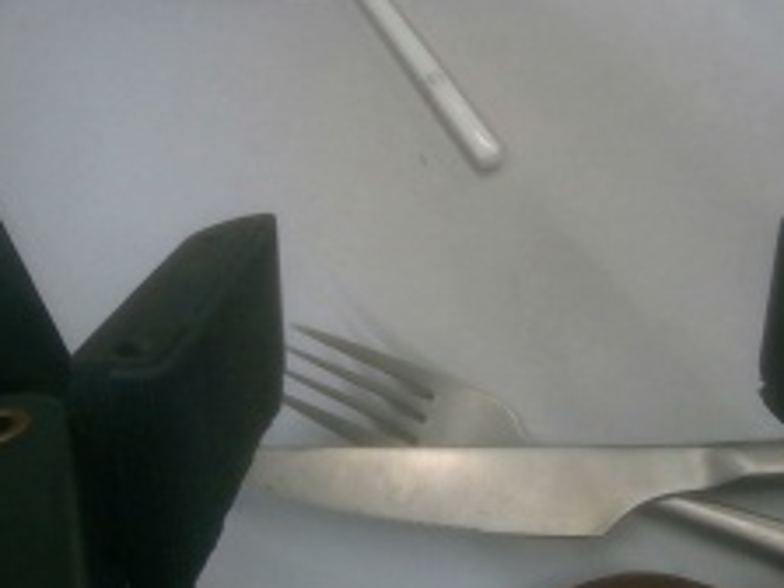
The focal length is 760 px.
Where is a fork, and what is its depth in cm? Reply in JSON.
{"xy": [421, 411], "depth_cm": 18.7}
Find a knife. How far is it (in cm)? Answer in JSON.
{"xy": [540, 491], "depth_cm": 17.2}
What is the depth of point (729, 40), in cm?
23.0
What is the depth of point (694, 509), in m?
0.170
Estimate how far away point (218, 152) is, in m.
0.231
